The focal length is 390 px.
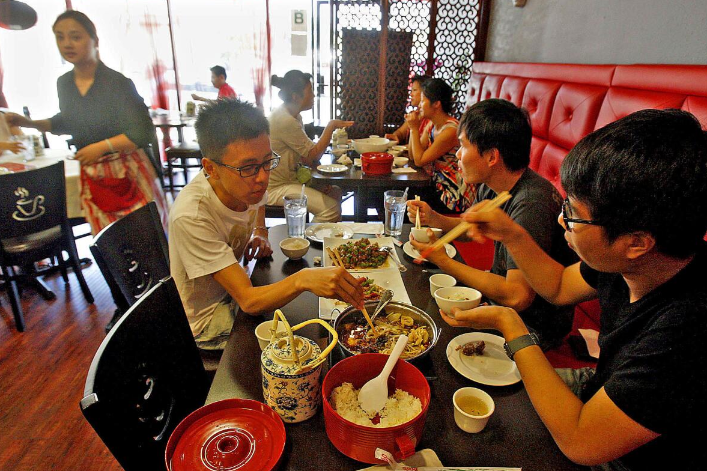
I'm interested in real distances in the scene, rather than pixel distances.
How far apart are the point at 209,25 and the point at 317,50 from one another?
2782mm

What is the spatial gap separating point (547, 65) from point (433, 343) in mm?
2939

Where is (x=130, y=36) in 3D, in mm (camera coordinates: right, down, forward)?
(-3878, -3455, 6832)

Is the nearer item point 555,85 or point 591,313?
point 591,313

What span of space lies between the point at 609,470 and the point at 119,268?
1622mm

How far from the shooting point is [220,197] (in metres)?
1.57

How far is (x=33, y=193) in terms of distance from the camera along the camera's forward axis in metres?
2.64

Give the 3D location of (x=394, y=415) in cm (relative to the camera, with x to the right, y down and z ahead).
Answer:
(9, 39, 86)

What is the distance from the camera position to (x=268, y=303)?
1.27 m

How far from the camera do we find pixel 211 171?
1.50m

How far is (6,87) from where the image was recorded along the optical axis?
680 cm

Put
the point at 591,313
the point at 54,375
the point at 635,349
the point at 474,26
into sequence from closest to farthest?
the point at 635,349 < the point at 591,313 < the point at 54,375 < the point at 474,26

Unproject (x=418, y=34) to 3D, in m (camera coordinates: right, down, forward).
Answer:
(0.79, -2.45, 4.80)

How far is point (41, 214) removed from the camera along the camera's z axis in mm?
2752

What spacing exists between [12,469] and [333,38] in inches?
188

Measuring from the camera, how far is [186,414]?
1193mm

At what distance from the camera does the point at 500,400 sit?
3.25 ft

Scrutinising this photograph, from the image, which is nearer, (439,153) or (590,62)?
(590,62)

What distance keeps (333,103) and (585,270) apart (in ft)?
14.4

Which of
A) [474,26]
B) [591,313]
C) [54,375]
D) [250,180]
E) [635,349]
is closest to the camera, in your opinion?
[635,349]

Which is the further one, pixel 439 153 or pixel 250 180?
pixel 439 153

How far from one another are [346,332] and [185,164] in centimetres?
574

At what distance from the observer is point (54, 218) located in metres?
2.85
